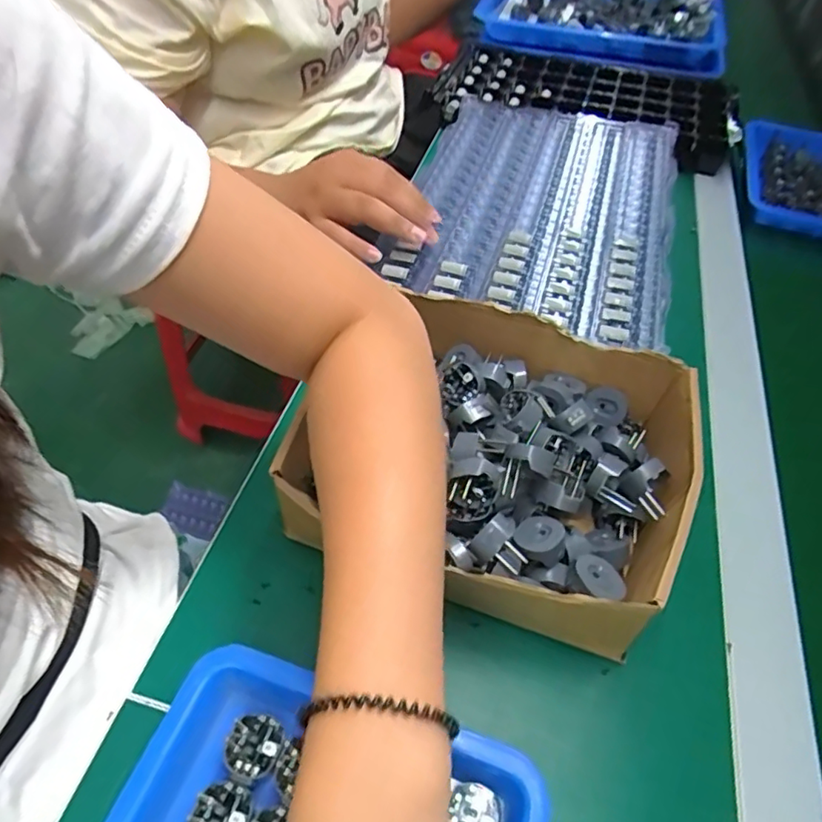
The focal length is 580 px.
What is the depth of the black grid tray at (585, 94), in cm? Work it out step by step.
Opposite edges: (435, 83), (737, 127)
True size ~ 37.3 cm
Size in the image = sqrt((737 - 435)**2 + (127 - 83)**2) = 305 px
Distance from the camera = focal length * true size / size in the image = 580 * 37.3 / 305 = 70.9 cm
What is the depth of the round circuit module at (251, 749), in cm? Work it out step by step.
Opposite edges: (252, 714), (252, 783)
True size ~ 3.2 cm
Size in the image = 783 - 714 = 69 px
Distance from the camera = focal length * true size / size in the image = 580 * 3.2 / 69 = 26.9 cm
